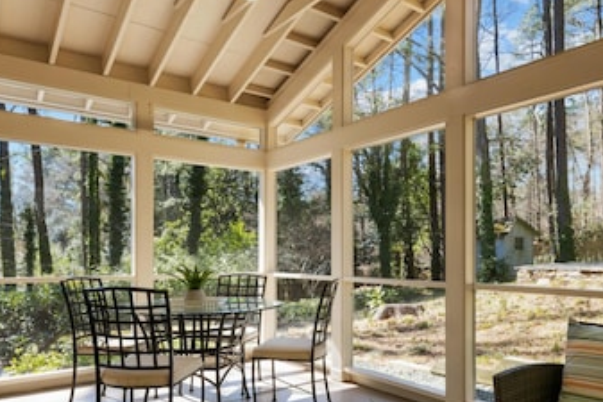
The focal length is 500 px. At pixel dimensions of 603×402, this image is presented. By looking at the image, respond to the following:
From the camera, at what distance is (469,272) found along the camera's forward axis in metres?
3.85

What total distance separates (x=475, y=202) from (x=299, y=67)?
2.96 meters

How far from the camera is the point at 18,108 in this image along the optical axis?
4.98 m

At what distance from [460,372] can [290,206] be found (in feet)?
9.76

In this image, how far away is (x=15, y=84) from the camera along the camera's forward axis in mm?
5024

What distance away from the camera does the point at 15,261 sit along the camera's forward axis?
15.9ft

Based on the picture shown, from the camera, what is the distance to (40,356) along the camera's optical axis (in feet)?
16.0

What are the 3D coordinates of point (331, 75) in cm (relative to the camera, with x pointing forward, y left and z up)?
(552, -35, 132)

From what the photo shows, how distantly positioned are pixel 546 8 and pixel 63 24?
158 inches

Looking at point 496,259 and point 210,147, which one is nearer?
point 496,259

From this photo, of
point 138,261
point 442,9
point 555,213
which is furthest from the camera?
point 138,261

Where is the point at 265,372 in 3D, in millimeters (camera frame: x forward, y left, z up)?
(5300, 374, -1867)

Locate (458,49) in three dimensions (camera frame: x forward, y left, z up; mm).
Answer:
(4057, -1264, 1191)

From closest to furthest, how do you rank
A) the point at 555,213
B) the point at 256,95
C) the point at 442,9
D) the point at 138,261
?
1. the point at 555,213
2. the point at 442,9
3. the point at 138,261
4. the point at 256,95

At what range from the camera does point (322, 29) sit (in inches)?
225

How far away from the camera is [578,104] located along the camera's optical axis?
132 inches

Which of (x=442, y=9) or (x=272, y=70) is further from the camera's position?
(x=272, y=70)

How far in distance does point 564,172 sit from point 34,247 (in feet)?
15.3

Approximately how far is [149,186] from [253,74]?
5.56 feet

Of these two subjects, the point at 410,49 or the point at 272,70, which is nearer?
the point at 410,49

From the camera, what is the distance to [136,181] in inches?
216

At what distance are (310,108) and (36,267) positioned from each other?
10.9 ft

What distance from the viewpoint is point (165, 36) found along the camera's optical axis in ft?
17.6
